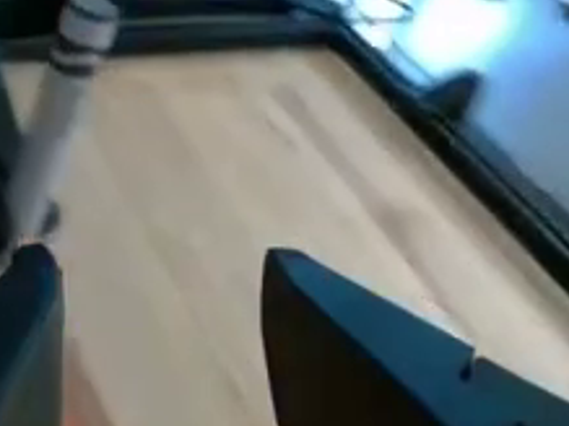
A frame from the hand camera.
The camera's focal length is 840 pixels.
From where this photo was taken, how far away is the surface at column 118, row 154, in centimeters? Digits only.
55.1
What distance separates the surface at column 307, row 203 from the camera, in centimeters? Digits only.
57.4
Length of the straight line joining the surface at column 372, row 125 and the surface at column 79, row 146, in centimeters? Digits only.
23.7
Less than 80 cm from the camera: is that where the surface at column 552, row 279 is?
Yes
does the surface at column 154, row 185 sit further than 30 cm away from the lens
Yes
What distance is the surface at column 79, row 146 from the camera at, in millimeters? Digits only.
543
